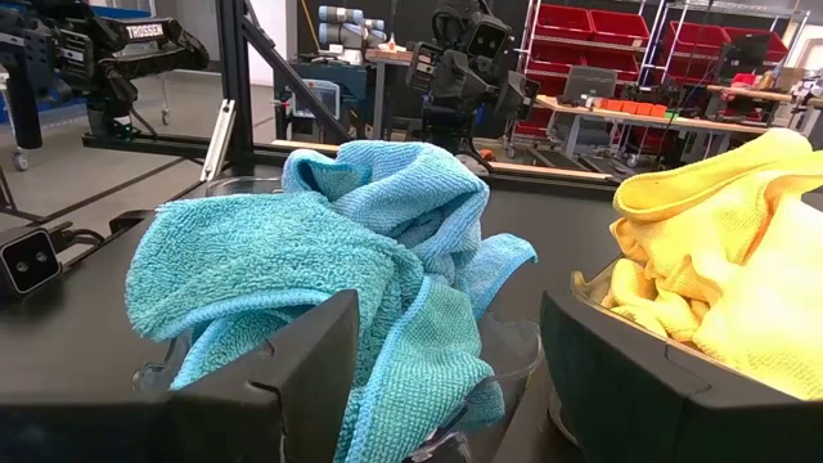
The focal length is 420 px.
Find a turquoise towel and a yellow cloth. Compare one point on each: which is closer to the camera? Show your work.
Turquoise towel: pixel (399, 185), depth ≈ 21.9 cm
Yellow cloth: pixel (718, 229), depth ≈ 26.6 cm
Comparison: 21.9 < 26.6
Closer: turquoise towel
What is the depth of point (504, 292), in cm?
43.4
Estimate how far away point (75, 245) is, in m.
0.410
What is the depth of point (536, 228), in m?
0.596
